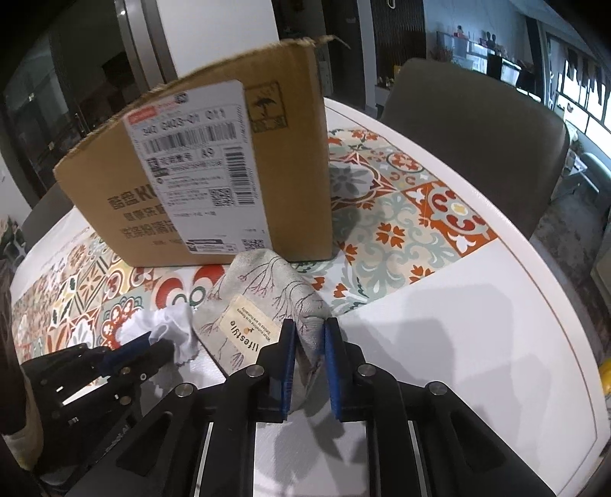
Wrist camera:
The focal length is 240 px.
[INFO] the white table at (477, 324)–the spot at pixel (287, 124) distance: 17.3 cm.
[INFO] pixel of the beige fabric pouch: (264, 301)
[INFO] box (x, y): (213, 159)
